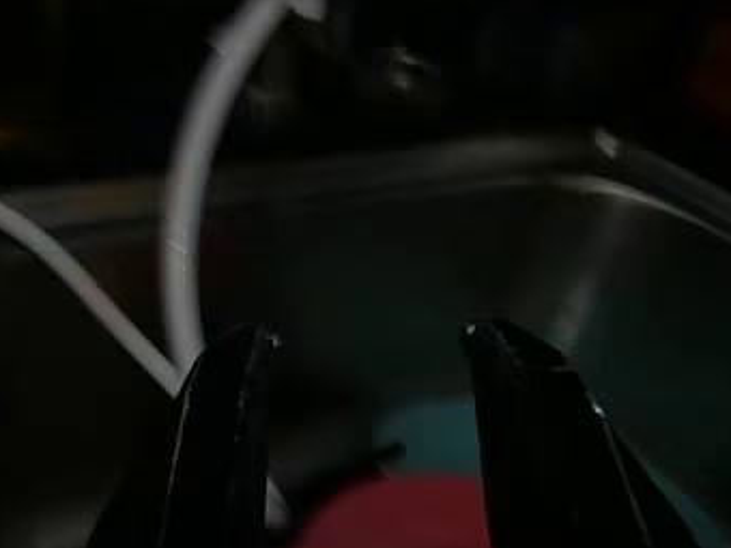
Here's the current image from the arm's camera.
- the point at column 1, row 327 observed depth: 380 mm
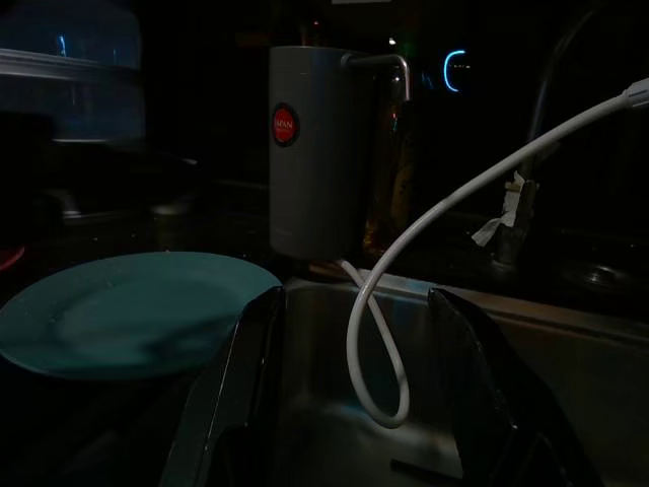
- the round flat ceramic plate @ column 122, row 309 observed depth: 350 mm
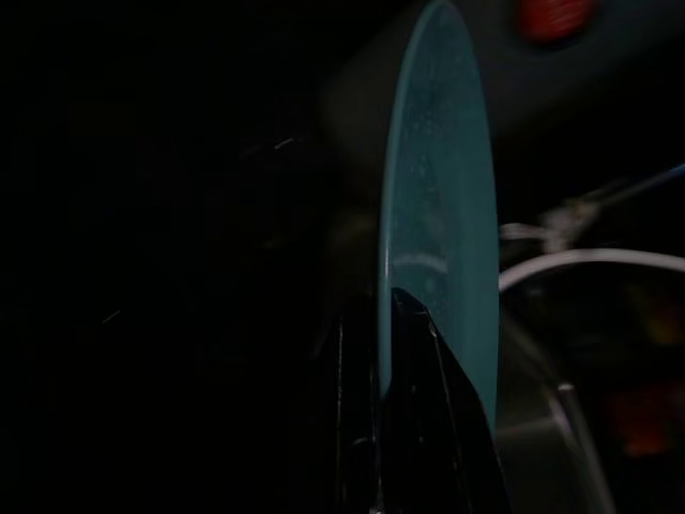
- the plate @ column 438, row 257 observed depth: 199 mm
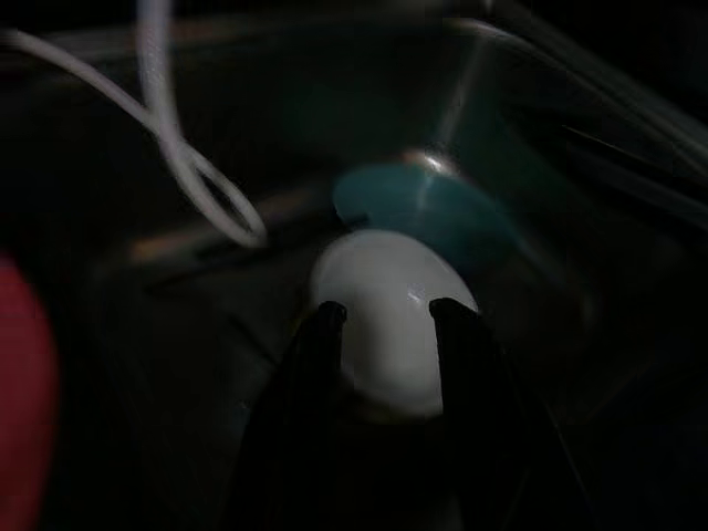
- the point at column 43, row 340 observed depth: 147 mm
